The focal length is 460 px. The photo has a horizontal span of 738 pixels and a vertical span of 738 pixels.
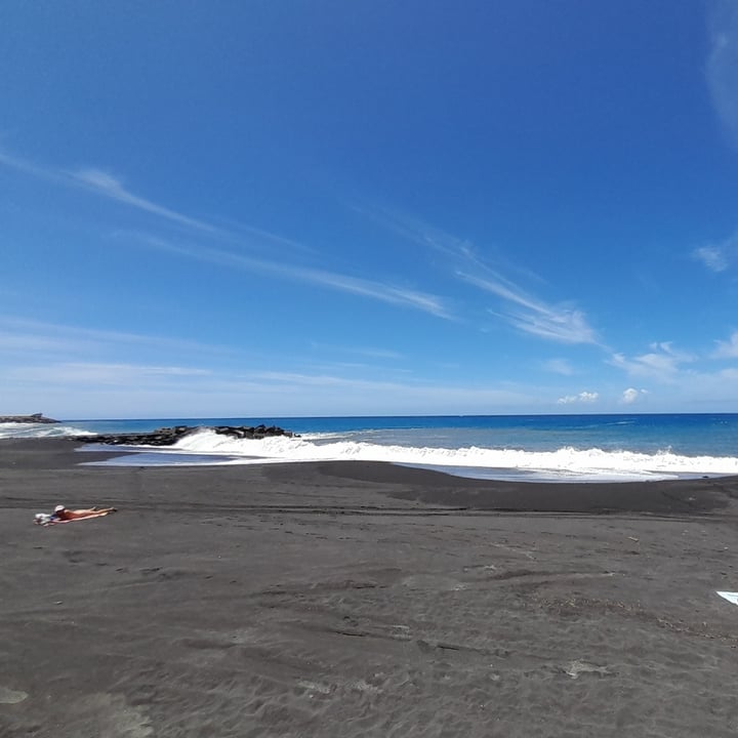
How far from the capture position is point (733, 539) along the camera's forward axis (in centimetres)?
962

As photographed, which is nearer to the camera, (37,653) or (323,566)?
(37,653)

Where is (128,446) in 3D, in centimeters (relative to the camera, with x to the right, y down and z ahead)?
(-2429, 782, 4653)

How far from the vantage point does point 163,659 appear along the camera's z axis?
434 cm

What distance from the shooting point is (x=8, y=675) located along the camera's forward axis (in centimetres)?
403

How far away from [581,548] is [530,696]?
553 centimetres

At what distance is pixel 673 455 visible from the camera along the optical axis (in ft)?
92.6

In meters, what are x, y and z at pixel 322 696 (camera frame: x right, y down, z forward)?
(-0.39, 2.73, 3.84)

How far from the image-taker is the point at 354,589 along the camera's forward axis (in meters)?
6.24

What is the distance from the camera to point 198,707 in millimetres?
3652

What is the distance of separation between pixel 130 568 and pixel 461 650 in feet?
16.8

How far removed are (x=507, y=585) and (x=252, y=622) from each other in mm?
3557

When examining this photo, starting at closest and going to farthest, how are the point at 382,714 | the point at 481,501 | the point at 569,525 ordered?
the point at 382,714 → the point at 569,525 → the point at 481,501

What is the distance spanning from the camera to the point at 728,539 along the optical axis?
9.62 metres

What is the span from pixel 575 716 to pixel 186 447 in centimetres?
4490

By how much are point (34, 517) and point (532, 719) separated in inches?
457

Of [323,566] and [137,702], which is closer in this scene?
[137,702]

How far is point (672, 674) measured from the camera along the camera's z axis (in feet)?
14.0

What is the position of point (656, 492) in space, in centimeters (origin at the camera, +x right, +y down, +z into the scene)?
(937, 402, 1500)

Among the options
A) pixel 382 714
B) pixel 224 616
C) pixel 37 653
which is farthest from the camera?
pixel 224 616

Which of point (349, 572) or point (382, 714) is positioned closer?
point (382, 714)

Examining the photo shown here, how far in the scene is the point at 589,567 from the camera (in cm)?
753

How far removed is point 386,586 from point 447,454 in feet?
80.5
